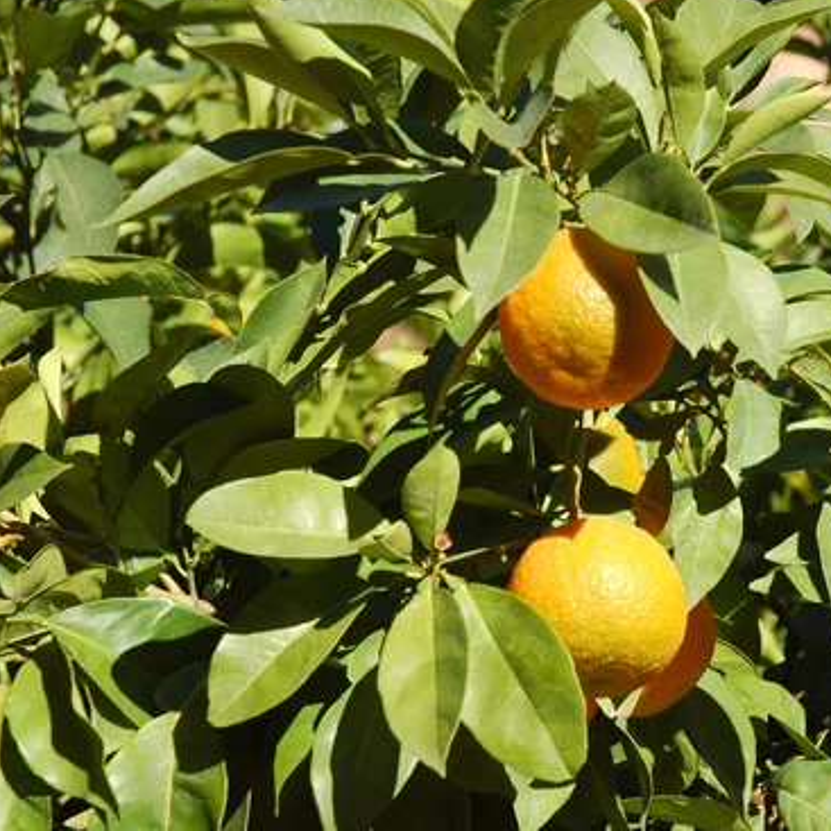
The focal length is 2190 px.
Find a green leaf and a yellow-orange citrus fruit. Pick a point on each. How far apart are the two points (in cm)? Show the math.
Green leaf: pixel (227, 170), depth: about 92.1 cm
Yellow-orange citrus fruit: pixel (585, 324), depth: about 88.3 cm
Gap across the image: about 16.5 cm
Depth gap = 92.1 - 88.3 = 3.8 cm
Straight-line distance = sqrt(gap across the image^2 + depth gap^2) = sqrt(16.5^2 + 3.8^2) = 16.9 cm
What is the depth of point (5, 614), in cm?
93.9
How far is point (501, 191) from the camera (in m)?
0.885
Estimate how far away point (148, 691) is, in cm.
96.6
